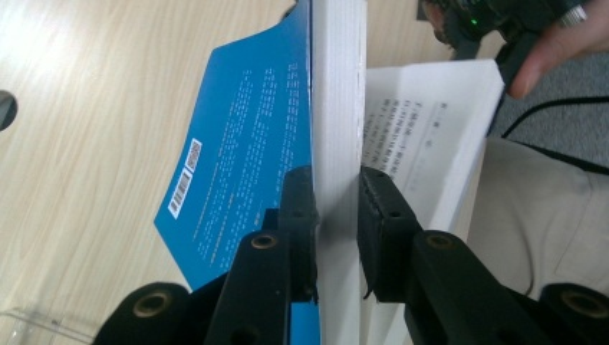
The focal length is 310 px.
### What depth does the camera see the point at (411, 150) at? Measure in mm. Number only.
154

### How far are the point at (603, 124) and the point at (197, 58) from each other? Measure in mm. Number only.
1234

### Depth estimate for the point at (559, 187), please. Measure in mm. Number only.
367

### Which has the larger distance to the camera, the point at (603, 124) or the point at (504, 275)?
point at (603, 124)

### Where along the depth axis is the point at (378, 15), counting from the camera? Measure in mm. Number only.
334

